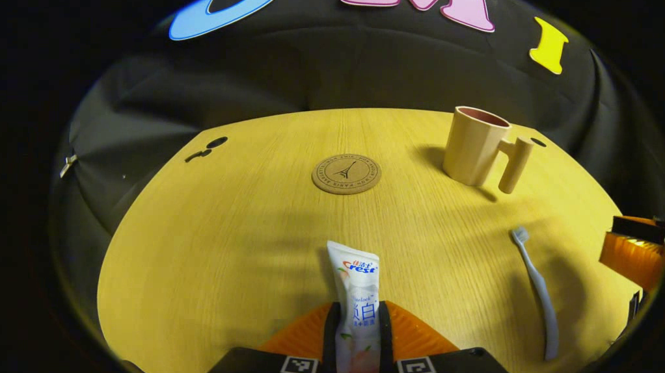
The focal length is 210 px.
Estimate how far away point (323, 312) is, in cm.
11.8
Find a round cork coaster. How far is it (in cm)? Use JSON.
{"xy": [348, 173], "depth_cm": 25.7}
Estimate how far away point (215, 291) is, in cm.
14.6
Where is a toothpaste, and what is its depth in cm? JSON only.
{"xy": [353, 262], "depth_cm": 14.2}
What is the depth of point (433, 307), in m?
0.145
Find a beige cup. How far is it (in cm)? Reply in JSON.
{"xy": [481, 129], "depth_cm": 18.4}
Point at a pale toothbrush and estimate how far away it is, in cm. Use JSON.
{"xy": [518, 233], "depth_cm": 18.6}
